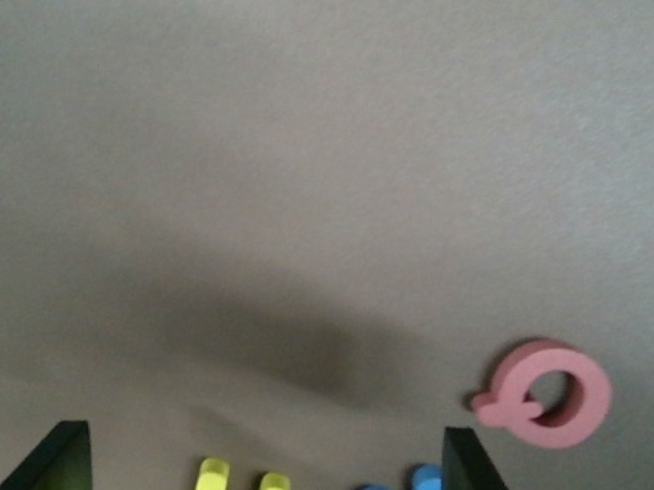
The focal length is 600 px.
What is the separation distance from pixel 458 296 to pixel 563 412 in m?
0.049

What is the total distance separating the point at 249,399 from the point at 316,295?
0.135 feet

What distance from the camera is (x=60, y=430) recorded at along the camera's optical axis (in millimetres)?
140

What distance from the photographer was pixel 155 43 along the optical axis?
16.3 centimetres

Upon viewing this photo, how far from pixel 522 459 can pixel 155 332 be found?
0.123 metres

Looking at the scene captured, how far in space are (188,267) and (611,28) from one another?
0.136 metres

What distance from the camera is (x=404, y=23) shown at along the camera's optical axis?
16.1cm

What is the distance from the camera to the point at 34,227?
17.6cm

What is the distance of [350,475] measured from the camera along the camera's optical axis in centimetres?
19.6

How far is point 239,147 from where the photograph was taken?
0.170 metres

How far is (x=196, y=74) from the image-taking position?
165 mm

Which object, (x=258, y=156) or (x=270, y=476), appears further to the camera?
(x=270, y=476)

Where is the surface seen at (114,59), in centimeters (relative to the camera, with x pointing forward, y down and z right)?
(16.4, -5.2, -6.0)

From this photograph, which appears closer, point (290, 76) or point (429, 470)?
point (290, 76)

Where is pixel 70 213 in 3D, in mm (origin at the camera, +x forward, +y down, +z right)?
(175, -9, -77)

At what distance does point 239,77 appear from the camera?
165mm

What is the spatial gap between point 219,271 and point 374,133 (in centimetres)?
6.1

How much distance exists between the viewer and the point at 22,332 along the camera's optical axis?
0.185 m

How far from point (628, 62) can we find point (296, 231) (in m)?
0.103

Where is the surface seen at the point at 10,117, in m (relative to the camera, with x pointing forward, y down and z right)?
(0.168, -0.037, -0.092)
